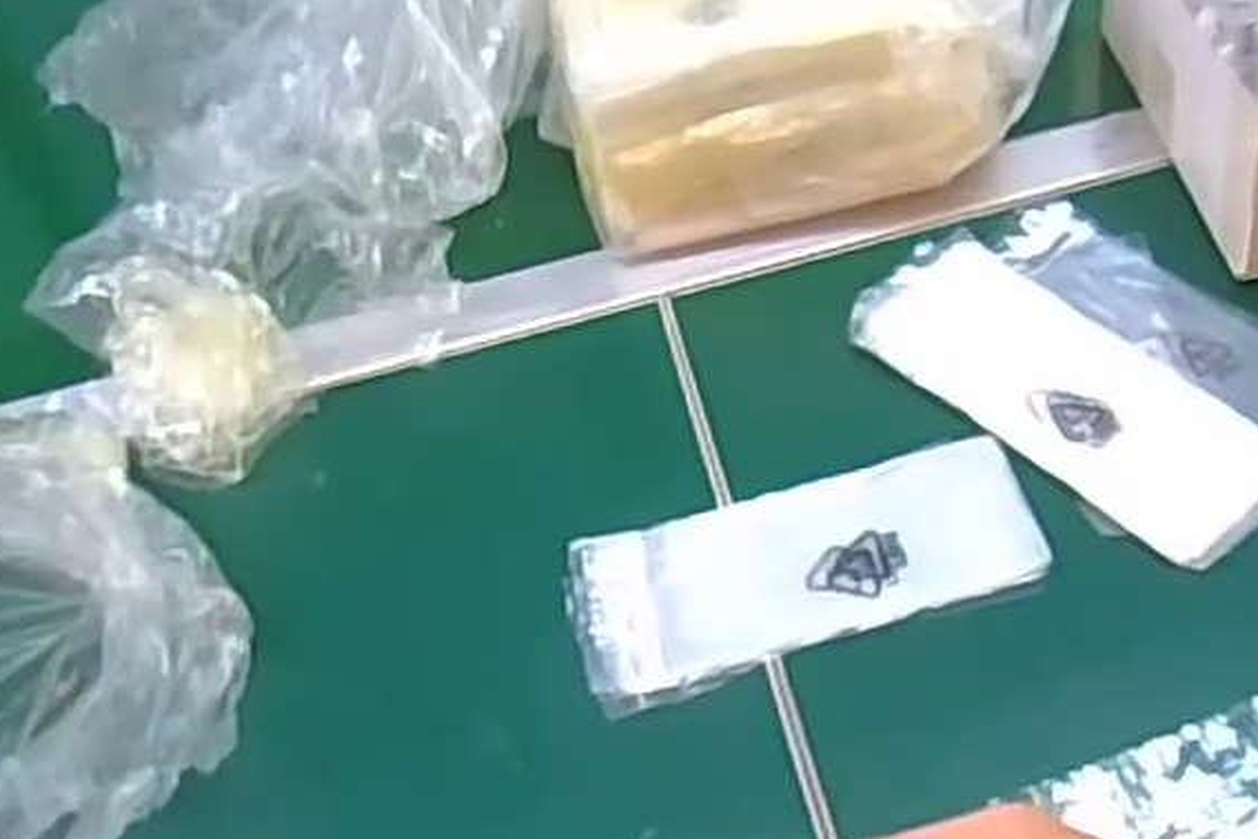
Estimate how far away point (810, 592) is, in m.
0.561
